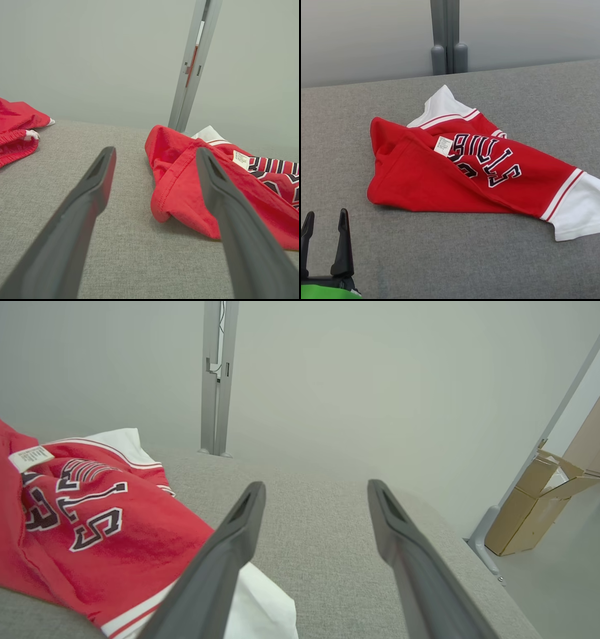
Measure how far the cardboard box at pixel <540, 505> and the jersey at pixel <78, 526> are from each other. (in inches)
51.4
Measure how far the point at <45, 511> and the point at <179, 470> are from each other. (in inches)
6.9
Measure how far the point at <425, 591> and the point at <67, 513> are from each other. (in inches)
11.4
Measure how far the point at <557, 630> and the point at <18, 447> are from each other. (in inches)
54.3
